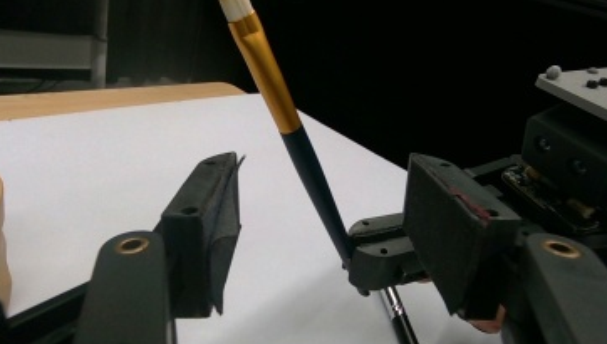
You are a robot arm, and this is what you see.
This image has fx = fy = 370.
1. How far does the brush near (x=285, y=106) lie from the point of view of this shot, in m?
0.105 m
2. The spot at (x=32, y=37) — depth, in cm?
140.9 cm
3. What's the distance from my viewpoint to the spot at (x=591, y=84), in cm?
15.8 cm
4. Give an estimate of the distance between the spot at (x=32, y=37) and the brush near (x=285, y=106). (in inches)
70.1 in
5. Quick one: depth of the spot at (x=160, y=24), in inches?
77.0 in
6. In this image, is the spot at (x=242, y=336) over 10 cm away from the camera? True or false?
True
